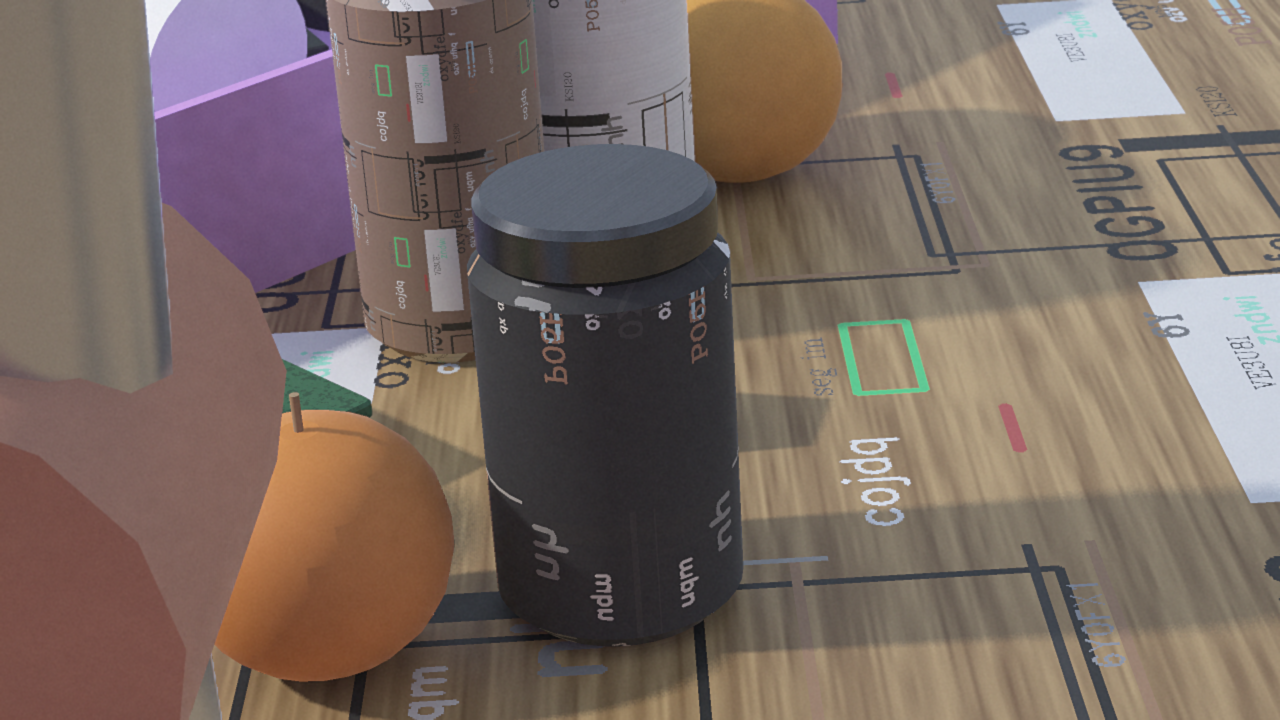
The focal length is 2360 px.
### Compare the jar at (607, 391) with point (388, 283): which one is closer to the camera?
jar at (607, 391)

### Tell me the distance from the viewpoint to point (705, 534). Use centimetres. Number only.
61.1

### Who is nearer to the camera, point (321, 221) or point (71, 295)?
point (71, 295)

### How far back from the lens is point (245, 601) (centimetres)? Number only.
58.1

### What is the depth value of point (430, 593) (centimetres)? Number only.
59.9

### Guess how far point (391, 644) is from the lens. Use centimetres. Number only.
59.8

